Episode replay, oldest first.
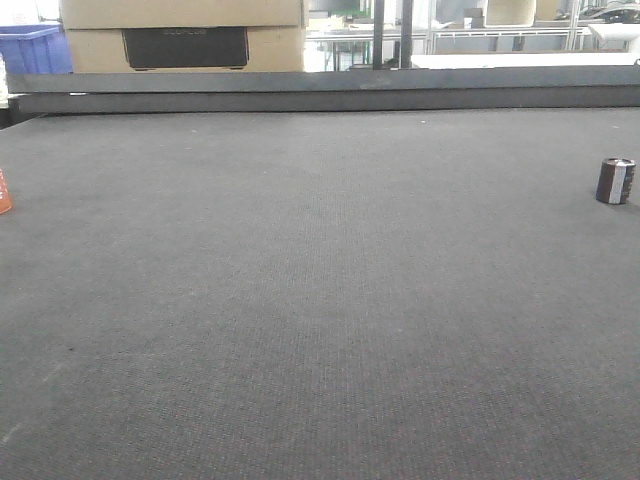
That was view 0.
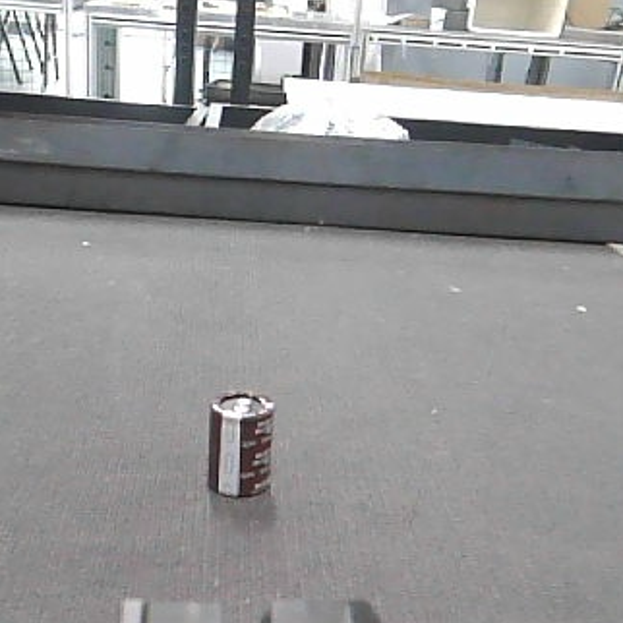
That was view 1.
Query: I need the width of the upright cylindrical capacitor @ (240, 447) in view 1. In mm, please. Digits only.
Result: 28
